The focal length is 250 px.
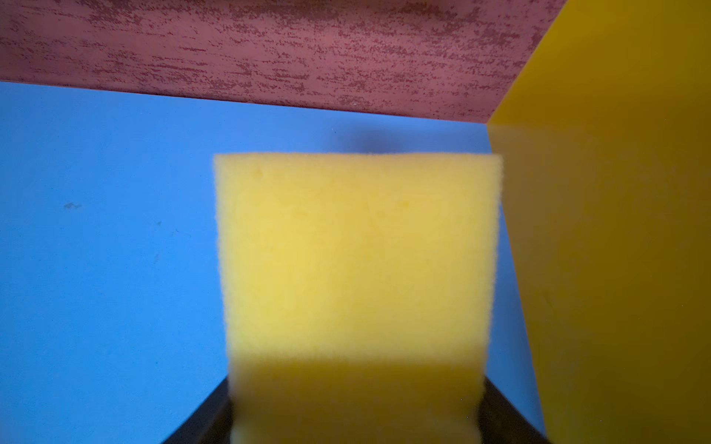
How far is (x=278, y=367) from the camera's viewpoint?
0.06 m

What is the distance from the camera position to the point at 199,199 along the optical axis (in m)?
0.16

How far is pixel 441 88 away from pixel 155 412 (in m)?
0.41

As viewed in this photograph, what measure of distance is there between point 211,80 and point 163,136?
261 mm

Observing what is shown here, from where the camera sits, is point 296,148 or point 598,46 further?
point 296,148

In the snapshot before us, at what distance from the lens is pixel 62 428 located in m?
0.11

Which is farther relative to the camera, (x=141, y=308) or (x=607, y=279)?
(x=141, y=308)

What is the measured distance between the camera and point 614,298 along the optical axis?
9.0 cm

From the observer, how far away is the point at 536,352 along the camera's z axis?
12.3 centimetres

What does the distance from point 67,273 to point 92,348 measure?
45 mm

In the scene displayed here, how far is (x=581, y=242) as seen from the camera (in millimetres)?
105

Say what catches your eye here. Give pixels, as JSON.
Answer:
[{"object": "held yellow sponge", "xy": [358, 261]}]

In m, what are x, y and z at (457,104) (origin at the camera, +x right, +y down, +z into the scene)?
(0.160, -0.157, 0.372)

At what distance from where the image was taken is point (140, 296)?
13.3 cm

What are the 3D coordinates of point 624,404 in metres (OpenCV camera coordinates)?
(0.092, 0.059, 0.084)

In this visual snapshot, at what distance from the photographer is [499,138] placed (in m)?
0.17

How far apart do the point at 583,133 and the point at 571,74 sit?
0.096 ft
